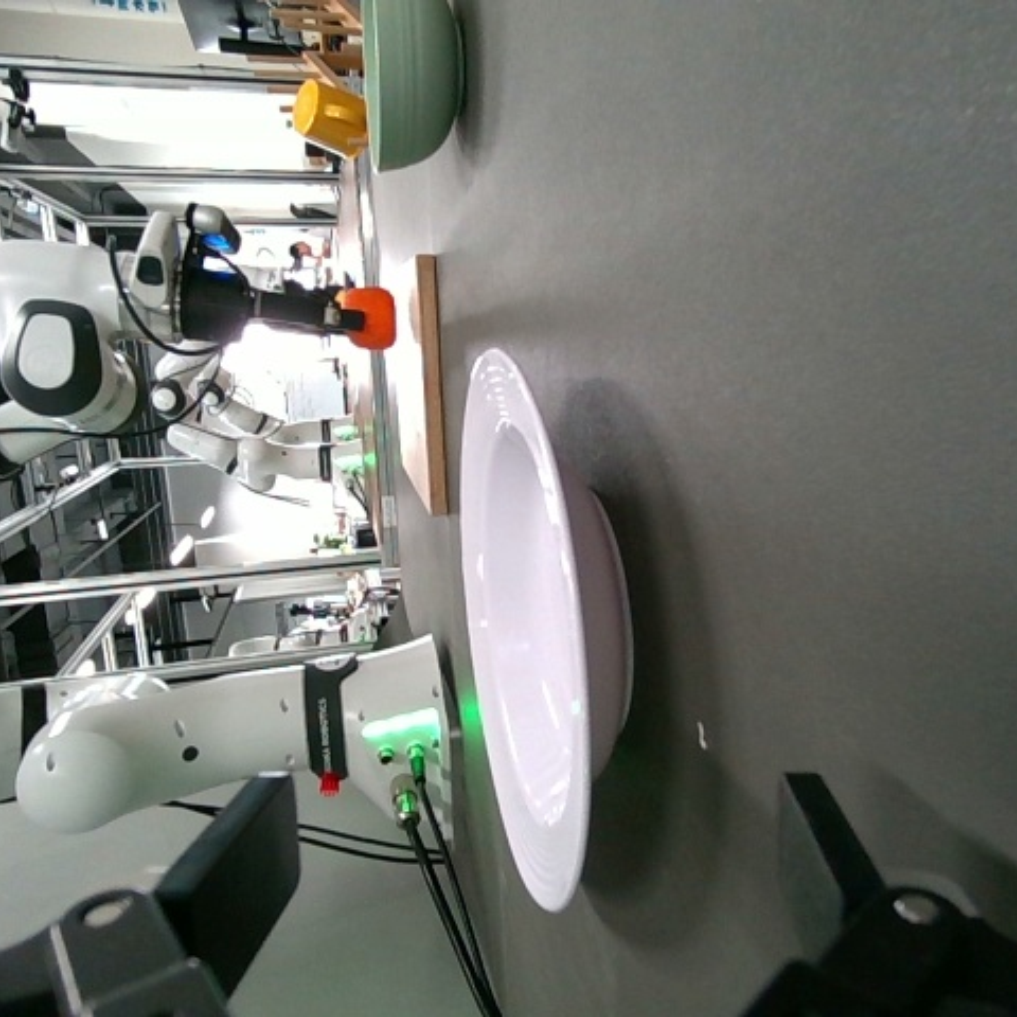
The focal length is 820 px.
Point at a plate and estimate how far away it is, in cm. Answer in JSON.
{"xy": [547, 598], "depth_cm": 36.7}
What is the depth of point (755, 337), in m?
0.19
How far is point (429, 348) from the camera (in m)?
0.74
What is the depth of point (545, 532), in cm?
36.4
